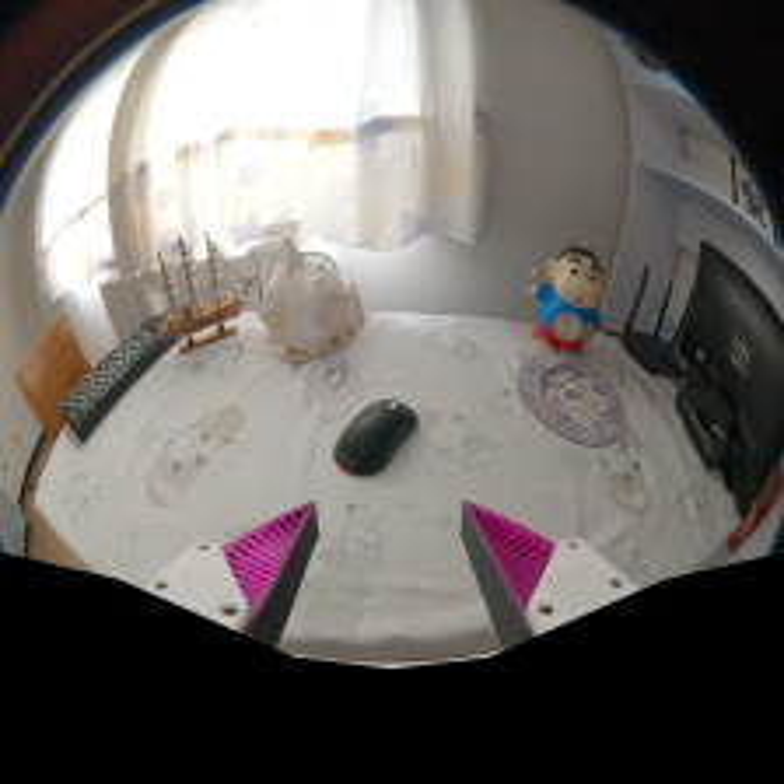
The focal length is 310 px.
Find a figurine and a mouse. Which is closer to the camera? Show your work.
Figurine: pixel (568, 316), depth ≈ 50.8 cm
Mouse: pixel (372, 439), depth ≈ 36.2 cm
Depths: 36.2 < 50.8
Answer: mouse
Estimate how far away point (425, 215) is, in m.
0.686
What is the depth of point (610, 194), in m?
0.556
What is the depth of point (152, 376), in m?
0.449
